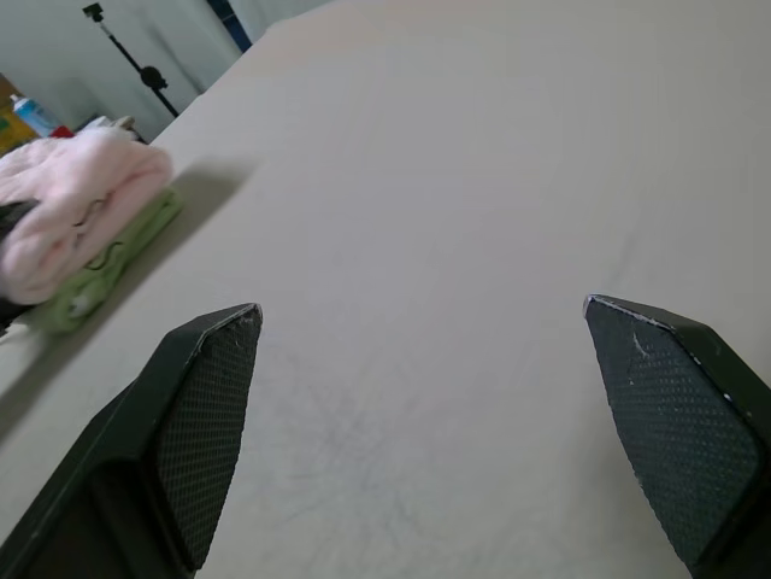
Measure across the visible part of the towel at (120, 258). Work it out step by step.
Real size ≈ 15.6 cm
Edges: (43, 330), (181, 202)
Apparent size = sqrt((181 - 43)^2 + (330 - 202)^2) = 188 px
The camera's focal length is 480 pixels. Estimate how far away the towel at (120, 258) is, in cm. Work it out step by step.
Depth = focal length * real size / apparent size = 480 * 15.6 / 188 = 39.8 cm
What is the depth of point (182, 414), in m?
0.065
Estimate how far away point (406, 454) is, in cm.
15.8
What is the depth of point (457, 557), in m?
0.129
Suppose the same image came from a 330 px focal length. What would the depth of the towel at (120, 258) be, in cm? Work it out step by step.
Depth = focal length * real size / apparent size = 330 * 15.6 / 188 = 27.4 cm
